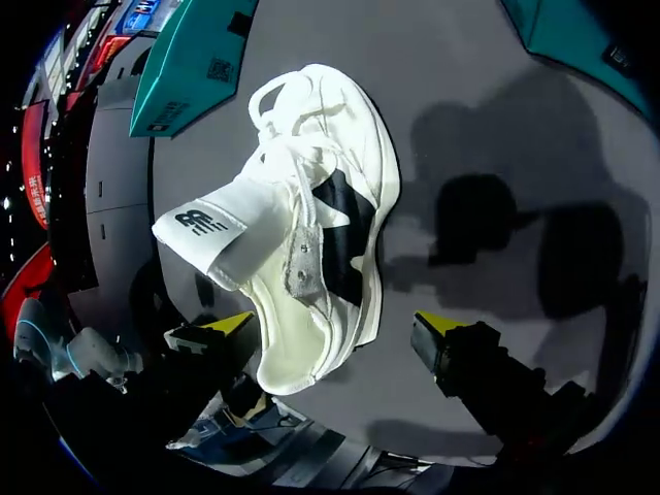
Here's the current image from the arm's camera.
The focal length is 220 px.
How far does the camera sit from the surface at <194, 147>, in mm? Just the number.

371

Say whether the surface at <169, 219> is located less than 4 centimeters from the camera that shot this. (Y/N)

N

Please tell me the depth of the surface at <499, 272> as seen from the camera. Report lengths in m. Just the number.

0.148

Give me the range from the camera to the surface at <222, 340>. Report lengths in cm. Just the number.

6.9

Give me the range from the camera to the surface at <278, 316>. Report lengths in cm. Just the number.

17.4

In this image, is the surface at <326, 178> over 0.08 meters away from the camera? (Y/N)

Y

